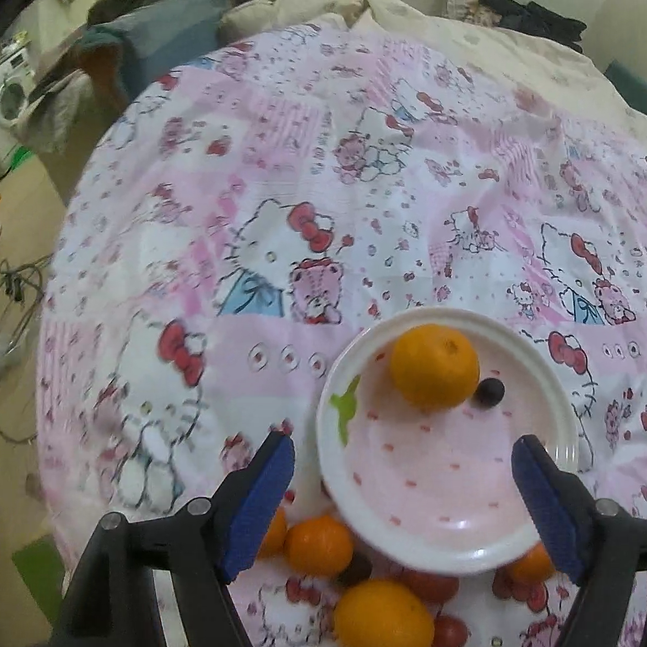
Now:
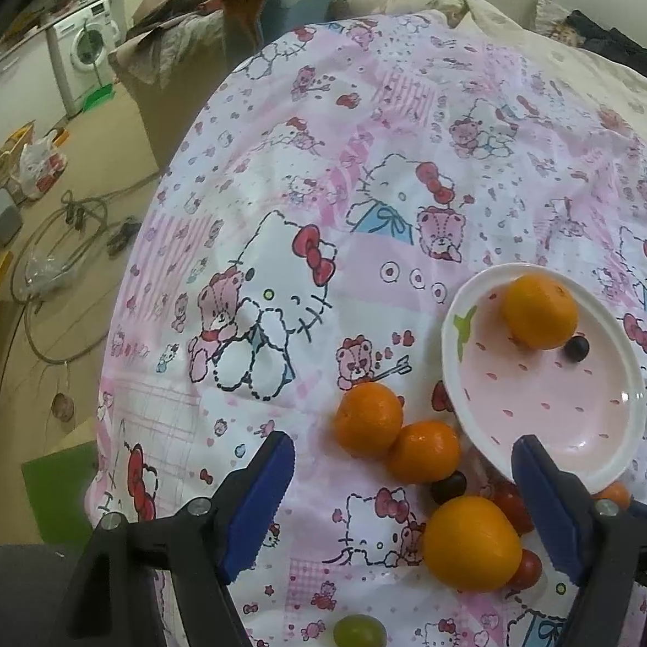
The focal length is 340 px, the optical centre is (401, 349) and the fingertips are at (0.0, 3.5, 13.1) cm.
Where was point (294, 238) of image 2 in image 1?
[158, 341]
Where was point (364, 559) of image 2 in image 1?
[286, 642]
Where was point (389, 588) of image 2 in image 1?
out of view
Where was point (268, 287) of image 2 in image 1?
[144, 400]
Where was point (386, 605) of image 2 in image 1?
out of view
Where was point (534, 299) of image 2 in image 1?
[420, 360]
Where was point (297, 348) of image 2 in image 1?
[182, 459]
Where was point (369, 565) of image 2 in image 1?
out of view
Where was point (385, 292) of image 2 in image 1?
[255, 382]
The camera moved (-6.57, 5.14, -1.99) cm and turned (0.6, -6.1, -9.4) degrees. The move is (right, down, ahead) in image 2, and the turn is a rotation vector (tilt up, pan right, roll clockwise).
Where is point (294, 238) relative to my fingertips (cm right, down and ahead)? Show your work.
In image 1: (158, 341)
Lens distortion: too large to triangulate
Depth ≈ 22.8 cm
Right of the camera ≈ -7.8 cm
Down from the camera ≈ -8.0 cm
From the fingertips = (right, down, depth) - fingertips = (-7.8, -8.0, 22.8) - (0.0, 3.5, 13.1) = (-7.8, -11.5, 9.7) cm
If I closed now, would that point be between the fingertips? no
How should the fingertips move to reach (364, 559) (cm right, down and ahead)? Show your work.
In image 1: (286, 642)
Lens distortion: too large to triangulate
Depth ≈ 17.5 cm
Right of the camera ≈ -2.3 cm
Down from the camera ≈ 12.6 cm
From the fingertips = (right, down, depth) - fingertips = (-2.3, 12.6, 17.5) - (0.0, 3.5, 13.1) = (-2.3, 9.1, 4.4) cm
If I closed now, would that point be between the fingertips? no
